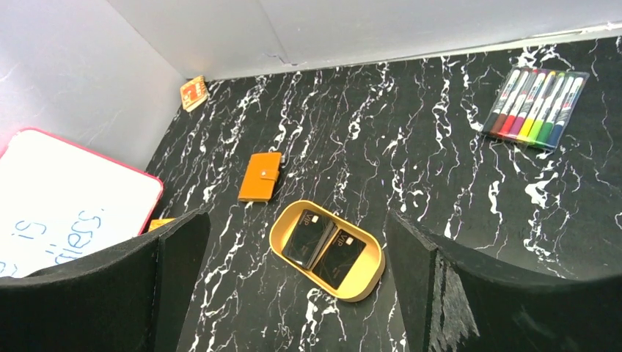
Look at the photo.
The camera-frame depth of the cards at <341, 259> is 50.2cm.
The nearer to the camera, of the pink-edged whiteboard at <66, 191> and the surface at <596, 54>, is the surface at <596, 54>.
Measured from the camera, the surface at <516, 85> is 52.0cm away.
